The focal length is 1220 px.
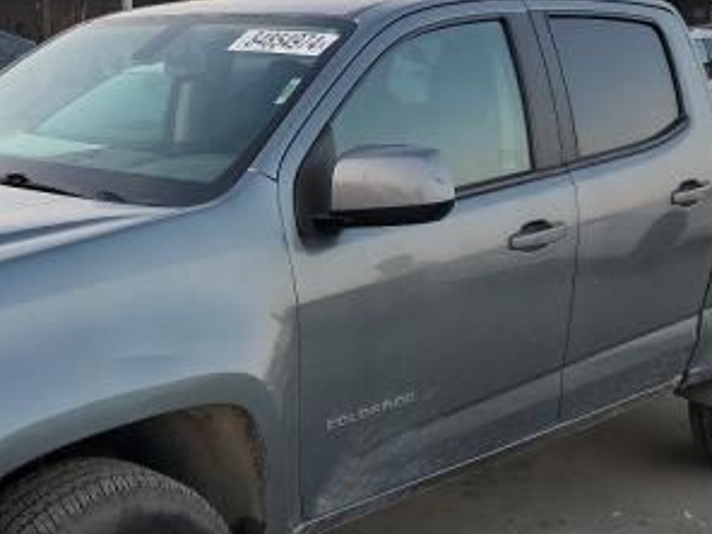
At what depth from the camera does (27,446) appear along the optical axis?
2.31m

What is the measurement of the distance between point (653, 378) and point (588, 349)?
48cm

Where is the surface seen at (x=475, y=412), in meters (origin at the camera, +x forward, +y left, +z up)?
(3.53, -0.34, -0.42)

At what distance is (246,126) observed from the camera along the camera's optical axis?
10.3ft

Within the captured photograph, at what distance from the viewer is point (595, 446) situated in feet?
17.7

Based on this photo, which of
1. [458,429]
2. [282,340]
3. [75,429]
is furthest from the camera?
[458,429]

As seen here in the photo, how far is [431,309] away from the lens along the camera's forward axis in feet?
10.7

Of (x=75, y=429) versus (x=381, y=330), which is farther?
(x=381, y=330)

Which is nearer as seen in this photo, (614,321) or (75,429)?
(75,429)

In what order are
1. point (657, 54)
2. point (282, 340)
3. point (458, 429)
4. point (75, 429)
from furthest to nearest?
point (657, 54) → point (458, 429) → point (282, 340) → point (75, 429)

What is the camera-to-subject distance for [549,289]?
12.1ft

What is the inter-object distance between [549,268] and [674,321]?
869 millimetres

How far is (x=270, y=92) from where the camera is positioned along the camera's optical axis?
321cm

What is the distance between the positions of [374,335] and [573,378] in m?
1.05

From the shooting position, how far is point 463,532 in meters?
4.36

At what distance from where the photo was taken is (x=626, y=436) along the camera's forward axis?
218 inches

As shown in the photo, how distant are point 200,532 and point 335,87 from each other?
1200 mm

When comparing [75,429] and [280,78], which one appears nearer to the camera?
[75,429]

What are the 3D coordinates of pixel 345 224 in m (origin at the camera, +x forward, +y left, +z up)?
(2.96, 0.03, 0.10)

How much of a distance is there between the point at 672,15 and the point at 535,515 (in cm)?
186

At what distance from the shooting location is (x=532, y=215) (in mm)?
3622

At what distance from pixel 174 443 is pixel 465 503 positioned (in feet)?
6.45

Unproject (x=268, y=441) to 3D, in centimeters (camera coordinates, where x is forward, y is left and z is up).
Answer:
(286, 21, -41)
